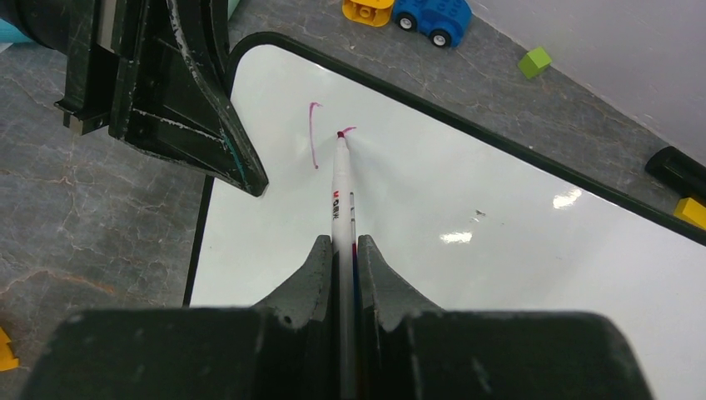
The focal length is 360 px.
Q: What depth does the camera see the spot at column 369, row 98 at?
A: Looks like 18.0 centimeters.
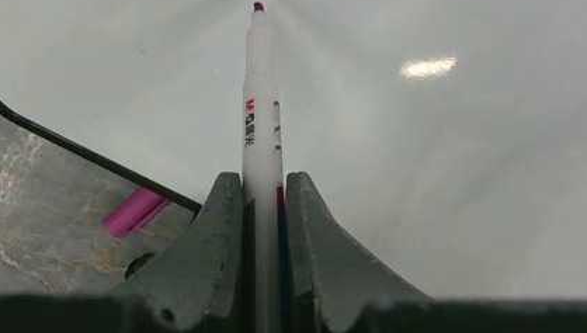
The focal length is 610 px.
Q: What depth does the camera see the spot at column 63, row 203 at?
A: Looks like 27.9 centimeters.
